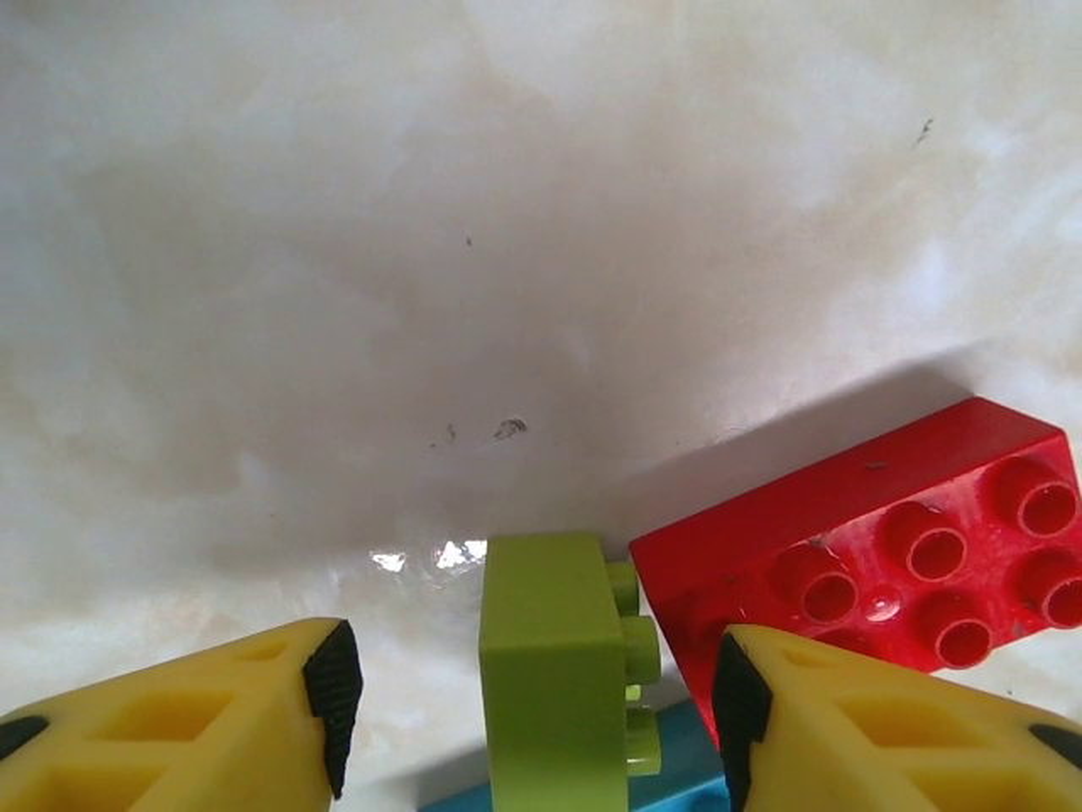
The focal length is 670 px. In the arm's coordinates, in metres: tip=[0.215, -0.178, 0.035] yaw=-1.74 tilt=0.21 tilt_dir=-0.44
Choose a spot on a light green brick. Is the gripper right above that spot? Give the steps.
Light green brick: pixel (545, 669)
Spot straight below the gripper: (535, 654)
Offset right in the picture ≈ 0.001 m
Offset up in the picture ≈ 0.002 m
Picture right, in the arm's axes = (cos(yaw), sin(yaw)) = (cos(-1.74), sin(-1.74)) = (-0.168, -0.986)
Picture up, in the arm's axes = (-sin(yaw), cos(yaw)) = (0.986, -0.168)
Move = offset right · picture right + offset up · picture up = 0.001 · (-0.168, -0.986) + 0.002 · (0.986, -0.168) = (0.002, -0.001) m
Goal = tip + move = (0.215, -0.178) + (0.002, -0.001) = (0.217, -0.179) m
Distance to move = √(0.002² + (-0.001)²) = 0.002 m
Lined up (within 0.02 m)? 0.002 < 0.02, so yes
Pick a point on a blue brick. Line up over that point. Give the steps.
Blue brick: pixel (685, 775)
Spot straight below the gripper: (535, 654)
Offset right in the picture ≈ 0.026 m
Offset up in the picture ≈ -0.031 m
Picture right, in the arm's axes = (cos(yaw), sin(yaw)) = (cos(-1.74), sin(-1.74)) = (-0.168, -0.986)
Picture up, in the arm's axes = (-sin(yaw), cos(yaw)) = (0.986, -0.168)
Move = offset right · picture right + offset up · picture up = 0.026 · (-0.168, -0.986) + (-0.031) · (0.986, -0.168) = (-0.035, -0.020) m
Goal = tip + move = (0.215, -0.178) + (-0.035, -0.020) = (0.180, -0.198) m
Distance to move = √((-0.035)² + (-0.020)²) = 0.040 m
Already lined up (within 0.02 m)? 0.040 ≥ 0.02, so no
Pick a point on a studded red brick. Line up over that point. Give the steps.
Studded red brick: pixel (879, 559)
Spot straight below the gripper: (535, 654)
Offset right in the picture ≈ 0.051 m
Offset up in the picture ≈ 0.011 m
Picture right, in the arm's axes = (cos(yaw), sin(yaw)) = (cos(-1.74), sin(-1.74)) = (-0.168, -0.986)
Picture up, in the arm's axes = (-sin(yaw), cos(yaw)) = (0.986, -0.168)
Move = offset right · picture right + offset up · picture up = 0.051 · (-0.168, -0.986) + 0.011 · (0.986, -0.168) = (0.002, -0.052) m
Goal = tip + move = (0.215, -0.178) + (0.002, -0.052) = (0.217, -0.230) m
Distance to move = √(0.002² + (-0.052)²) = 0.052 m
Already lined up (within 0.02 m)? 0.052 ≥ 0.02, so no
